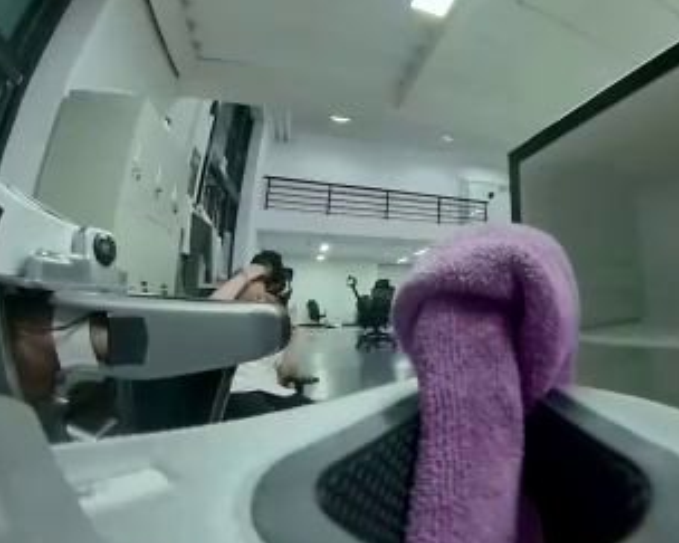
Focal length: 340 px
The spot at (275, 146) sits 18 ft from the camera.
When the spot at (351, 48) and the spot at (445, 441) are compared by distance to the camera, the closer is the spot at (445, 441).
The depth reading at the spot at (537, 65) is 7 ft.
